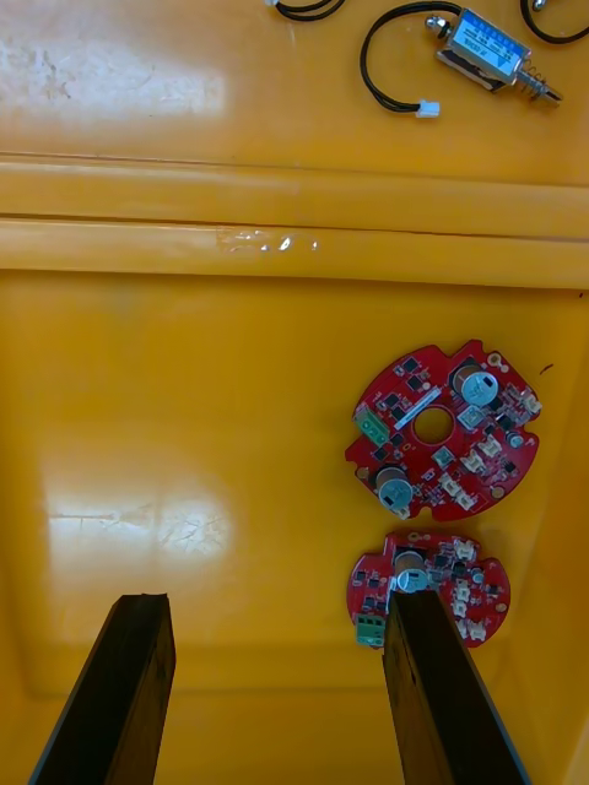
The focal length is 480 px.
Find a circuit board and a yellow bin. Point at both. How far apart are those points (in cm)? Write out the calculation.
Circuit board: at (487, 445), depth ≈ 23.1 cm
Yellow bin: at (201, 263), depth ≈ 14.9 cm
Offset across the image ≈ 14.1 cm
Depth offset = 23.1 - 14.9 = 8.2 cm
Distance = √(offset across the image² + depth offset²) = √(14.1² + 8.2²) = 16.3 cm
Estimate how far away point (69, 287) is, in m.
0.213
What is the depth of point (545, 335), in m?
0.231
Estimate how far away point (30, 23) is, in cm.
17.8
